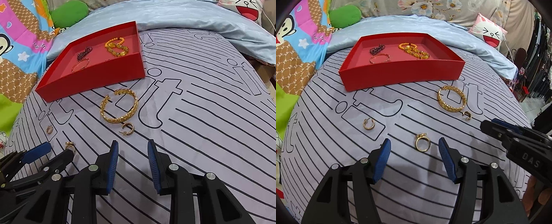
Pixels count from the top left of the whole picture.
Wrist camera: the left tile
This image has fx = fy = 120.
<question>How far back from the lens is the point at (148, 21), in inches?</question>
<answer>12.6 inches.</answer>
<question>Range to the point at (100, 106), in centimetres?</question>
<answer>19.8 centimetres.</answer>
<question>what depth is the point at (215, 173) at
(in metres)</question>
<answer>0.108 metres.</answer>
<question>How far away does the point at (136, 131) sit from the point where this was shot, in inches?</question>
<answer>6.3 inches.</answer>
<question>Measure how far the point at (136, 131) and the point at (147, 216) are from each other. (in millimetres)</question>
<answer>107 millimetres.</answer>
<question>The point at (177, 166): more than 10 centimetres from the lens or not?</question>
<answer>No.</answer>
